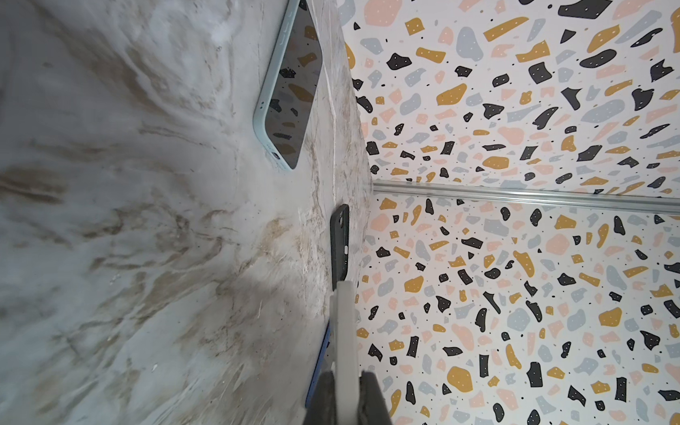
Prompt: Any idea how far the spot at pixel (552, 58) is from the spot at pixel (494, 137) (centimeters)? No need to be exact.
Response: 19

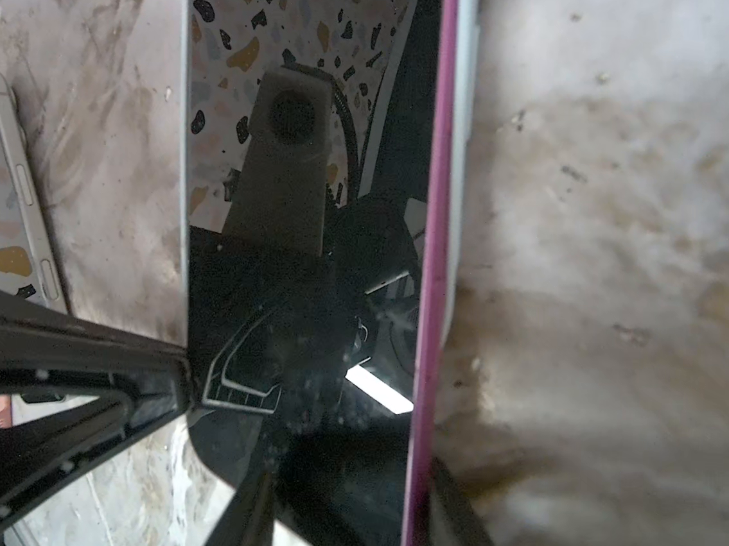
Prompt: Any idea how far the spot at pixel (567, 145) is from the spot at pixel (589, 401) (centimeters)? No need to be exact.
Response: 4

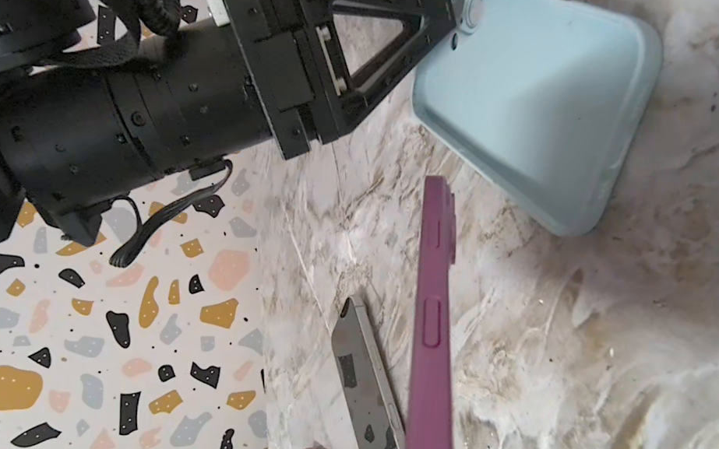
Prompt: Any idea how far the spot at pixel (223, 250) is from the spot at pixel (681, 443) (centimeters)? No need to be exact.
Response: 73

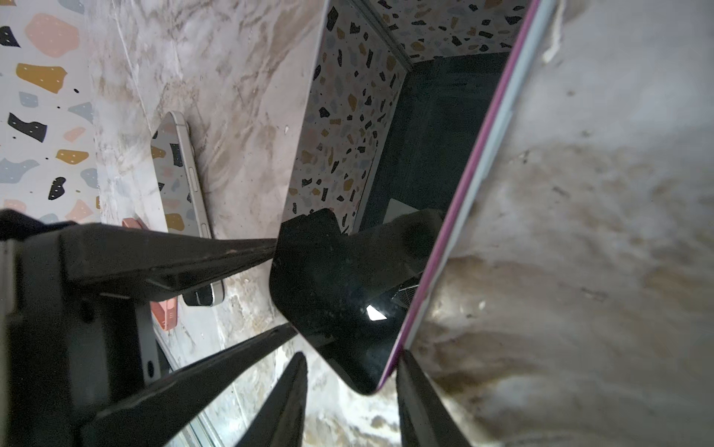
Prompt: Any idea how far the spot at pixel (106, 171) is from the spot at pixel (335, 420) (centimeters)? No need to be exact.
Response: 51

